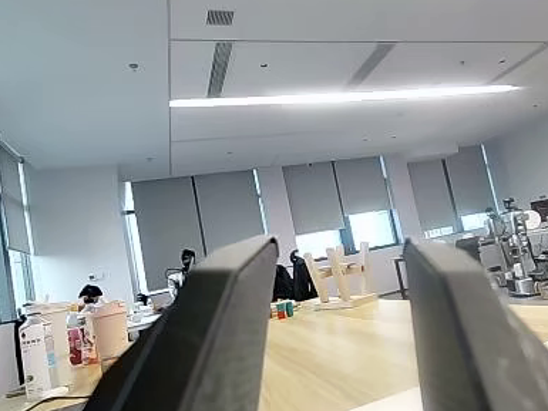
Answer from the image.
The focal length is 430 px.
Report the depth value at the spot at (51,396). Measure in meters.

0.842

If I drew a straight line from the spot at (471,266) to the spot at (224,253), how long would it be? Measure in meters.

0.044

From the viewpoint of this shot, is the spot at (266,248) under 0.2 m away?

Yes

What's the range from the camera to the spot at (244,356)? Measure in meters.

0.073

